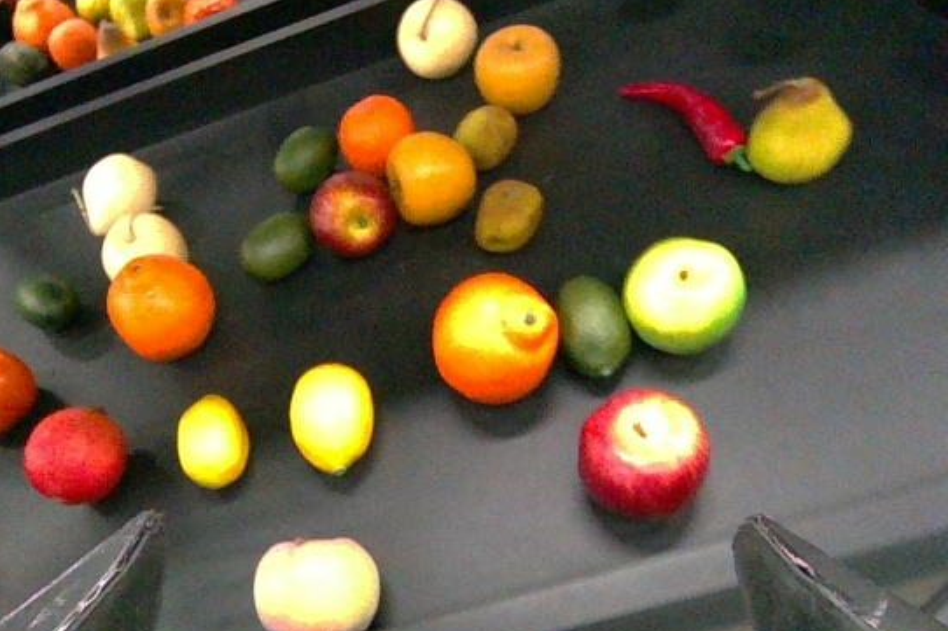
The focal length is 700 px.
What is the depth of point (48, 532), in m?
0.599
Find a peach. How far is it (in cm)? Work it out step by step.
Position in the image: (319, 588)
Opposite edges: (254, 593), (380, 593)
Span in pixels = 380 − 254 = 126 px
Physical span ≈ 8.2 cm
Depth = focal length × physical span / span in pixels = 700 × 8.2 / 126 = 45.6 cm
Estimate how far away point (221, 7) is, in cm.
98.2
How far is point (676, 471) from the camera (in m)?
0.419
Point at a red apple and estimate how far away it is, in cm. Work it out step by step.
Position in the image: (641, 448)
Opposite edges: (579, 453), (709, 453)
Span in pixels = 709 − 579 = 130 px
Physical span ≈ 7.7 cm
Depth = focal length × physical span / span in pixels = 700 × 7.7 / 130 = 41.5 cm
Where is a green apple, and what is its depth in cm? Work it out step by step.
Position in the image: (684, 294)
Opposite edges: (683, 238), (683, 355)
Span in pixels = 355 − 238 = 117 px
Physical span ≈ 8.6 cm
Depth = focal length × physical span / span in pixels = 700 × 8.6 / 117 = 51.5 cm
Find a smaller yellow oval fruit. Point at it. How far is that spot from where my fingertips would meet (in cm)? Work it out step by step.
Where the fingertips would meet: pixel (442, 540), depth ≈ 10.0 cm
Smaller yellow oval fruit: pixel (212, 441), depth ≈ 55.4 cm
Ahead = object depth − fingertip depth = 55.4 − 10.0 = 45.4 cm
Right of the fingertips ≈ -14.7 cm
Down from the fingertips ≈ 2.3 cm
Total distance = √(ahead² + right² + down²) = √(45.4² + (-14.7)² + 2.3²) = 47.8 cm
